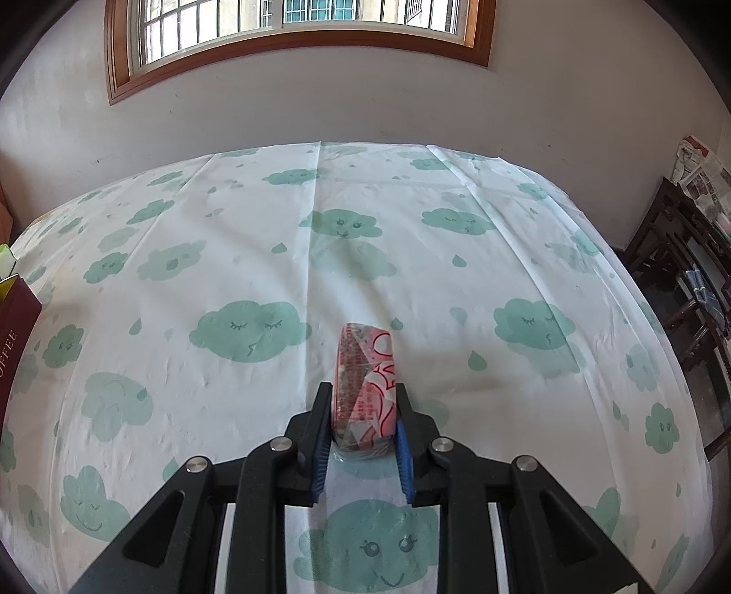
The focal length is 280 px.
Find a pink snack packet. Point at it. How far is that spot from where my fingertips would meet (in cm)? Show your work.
Where the fingertips would meet: pixel (362, 393), depth ≈ 12.9 cm
Pink snack packet: pixel (364, 392), depth ≈ 9.8 cm
Forward = object depth − fingertip depth = 9.8 − 12.9 = -3.1 cm
Right of the fingertips ≈ 0.1 cm
Down from the fingertips ≈ -0.9 cm
Total distance = √(forward² + right² + down²) = √((-3.1)² + 0.1² + (-0.9)²) = 3.2 cm
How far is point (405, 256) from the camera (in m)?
0.20
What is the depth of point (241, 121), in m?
0.80
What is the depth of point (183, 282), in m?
0.17
